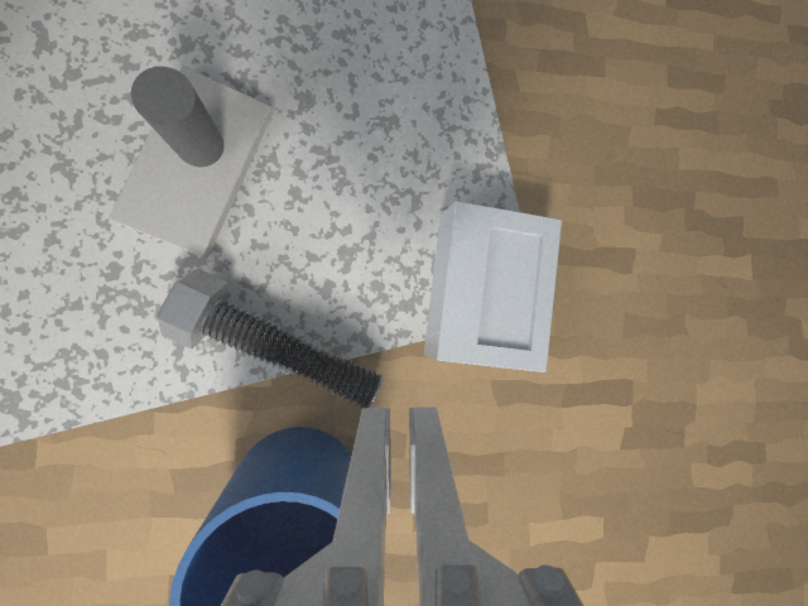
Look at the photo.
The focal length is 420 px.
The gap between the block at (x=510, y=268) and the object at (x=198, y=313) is 26 mm.
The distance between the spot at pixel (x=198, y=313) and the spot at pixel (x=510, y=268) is 152 mm.
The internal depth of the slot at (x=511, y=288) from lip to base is 4 mm.
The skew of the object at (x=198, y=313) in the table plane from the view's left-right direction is 26 degrees.
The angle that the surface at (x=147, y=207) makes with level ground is 0 degrees.
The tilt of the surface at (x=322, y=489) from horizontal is 90 degrees.
